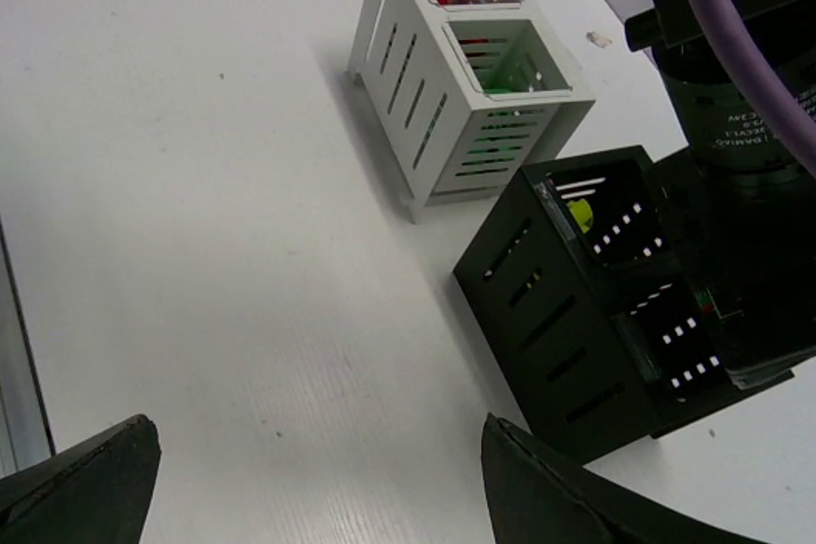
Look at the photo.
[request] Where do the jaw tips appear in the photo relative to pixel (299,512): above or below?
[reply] In the photo, the jaw tips are above pixel (299,512).
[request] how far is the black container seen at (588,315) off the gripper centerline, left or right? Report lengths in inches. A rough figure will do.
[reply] That's 6 in to the right.
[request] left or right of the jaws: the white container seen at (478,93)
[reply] The white container seen at (478,93)? right.
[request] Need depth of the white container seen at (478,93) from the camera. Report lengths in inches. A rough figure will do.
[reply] Somewhere near 16 in.
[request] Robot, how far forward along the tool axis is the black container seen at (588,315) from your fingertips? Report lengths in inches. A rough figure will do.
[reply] The black container seen at (588,315) is 7 in ahead.
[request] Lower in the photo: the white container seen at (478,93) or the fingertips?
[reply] In the photo, the fingertips appear lower than the white container seen at (478,93).
